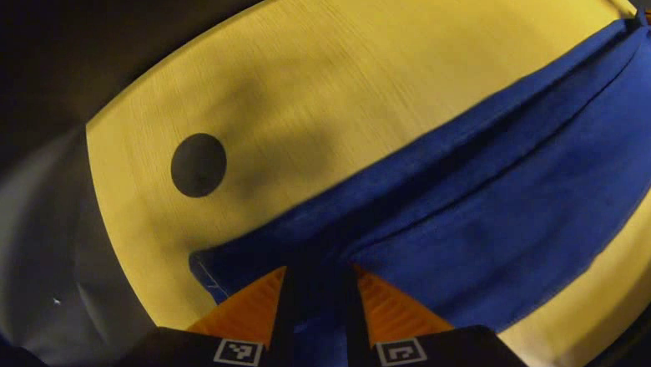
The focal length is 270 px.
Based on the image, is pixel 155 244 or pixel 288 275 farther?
pixel 155 244

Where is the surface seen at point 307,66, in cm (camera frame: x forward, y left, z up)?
(17.9, 1.3, 9.5)

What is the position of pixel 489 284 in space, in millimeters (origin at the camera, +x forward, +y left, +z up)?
(149, -112, -83)

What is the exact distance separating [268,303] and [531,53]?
0.279 metres

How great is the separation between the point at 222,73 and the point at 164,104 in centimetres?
6.2

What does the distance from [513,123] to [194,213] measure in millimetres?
246

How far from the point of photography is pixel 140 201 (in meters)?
0.192

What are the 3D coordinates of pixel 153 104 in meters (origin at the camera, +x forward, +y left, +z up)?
(0.195, 0.153, 0.075)

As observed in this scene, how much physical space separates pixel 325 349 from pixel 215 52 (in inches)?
10.77

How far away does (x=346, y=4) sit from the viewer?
6.99 inches

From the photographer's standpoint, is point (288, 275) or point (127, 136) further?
point (127, 136)

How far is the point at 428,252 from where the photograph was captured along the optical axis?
6.25 inches

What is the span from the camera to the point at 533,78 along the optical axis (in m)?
0.155

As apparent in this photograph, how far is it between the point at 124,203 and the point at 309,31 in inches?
9.14

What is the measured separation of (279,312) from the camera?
0.321 feet

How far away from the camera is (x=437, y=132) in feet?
0.539

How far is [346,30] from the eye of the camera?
6.96 inches

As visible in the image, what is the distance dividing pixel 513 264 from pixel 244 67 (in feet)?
0.857

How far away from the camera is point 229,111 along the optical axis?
18.5cm

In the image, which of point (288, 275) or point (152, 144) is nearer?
point (288, 275)

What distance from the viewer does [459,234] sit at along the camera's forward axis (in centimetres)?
15.7
